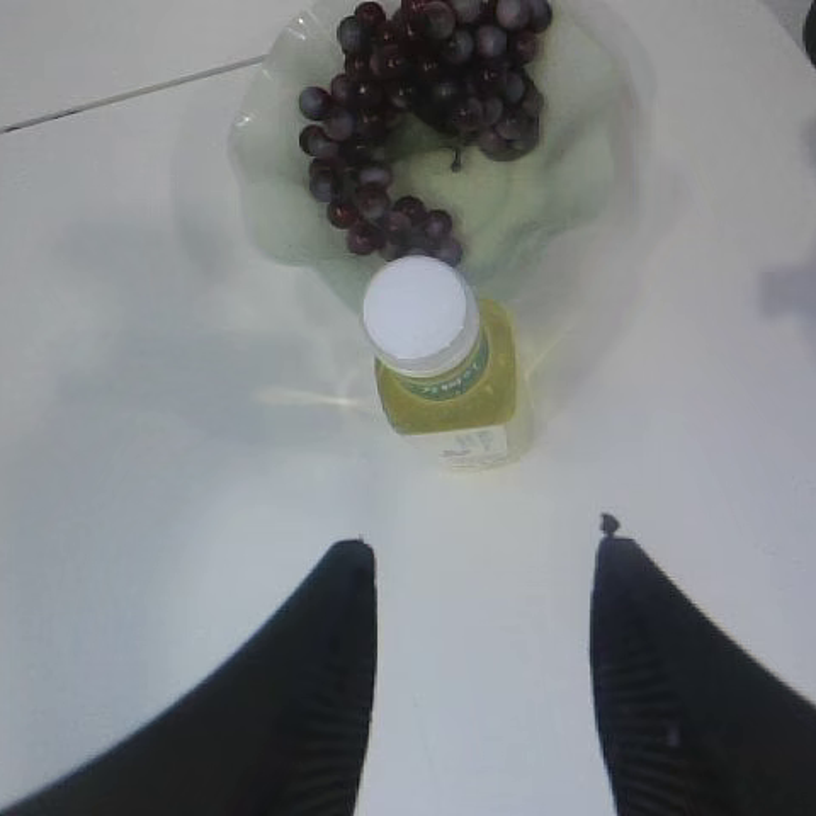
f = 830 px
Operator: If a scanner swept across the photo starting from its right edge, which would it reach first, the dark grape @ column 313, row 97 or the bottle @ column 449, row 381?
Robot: the bottle
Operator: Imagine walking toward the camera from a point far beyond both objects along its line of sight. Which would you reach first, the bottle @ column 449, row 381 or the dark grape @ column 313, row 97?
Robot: the dark grape
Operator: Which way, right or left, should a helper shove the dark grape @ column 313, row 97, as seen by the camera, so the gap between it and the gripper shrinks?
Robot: right
